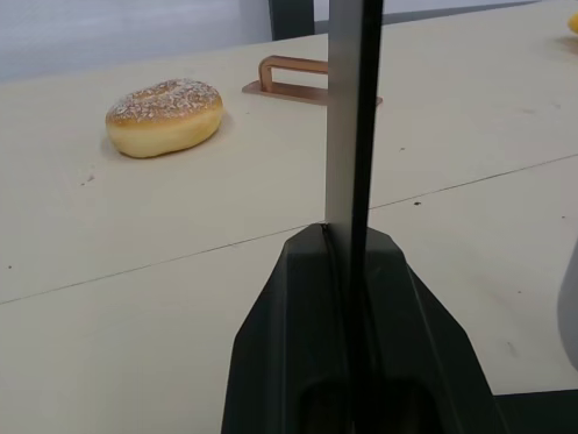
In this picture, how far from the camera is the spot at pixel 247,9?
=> 0.726m
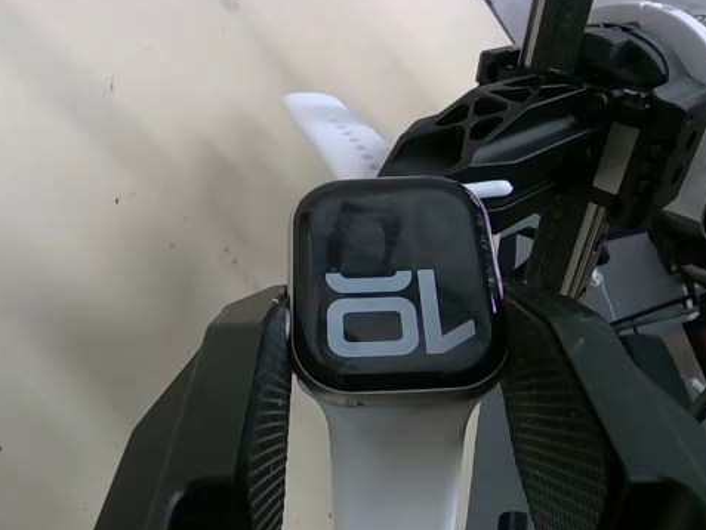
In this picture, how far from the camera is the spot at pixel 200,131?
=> 0.217m
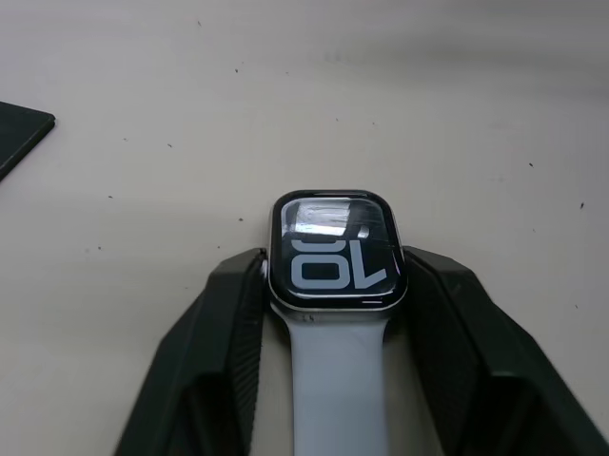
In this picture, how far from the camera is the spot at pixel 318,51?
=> 0.161m
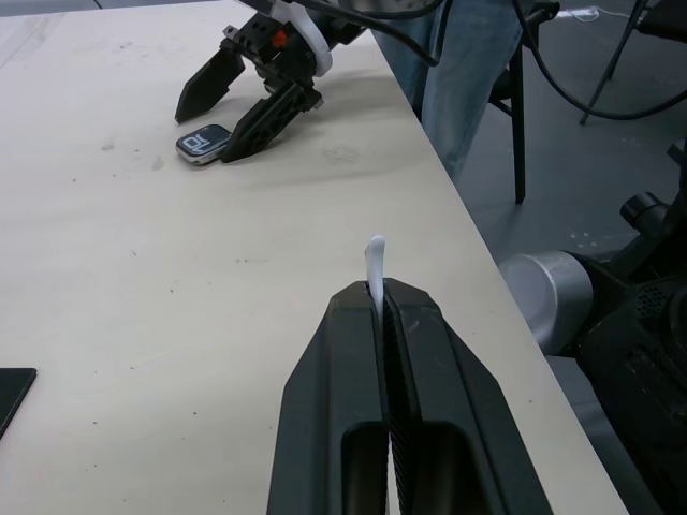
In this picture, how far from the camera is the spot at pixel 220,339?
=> 0.210m
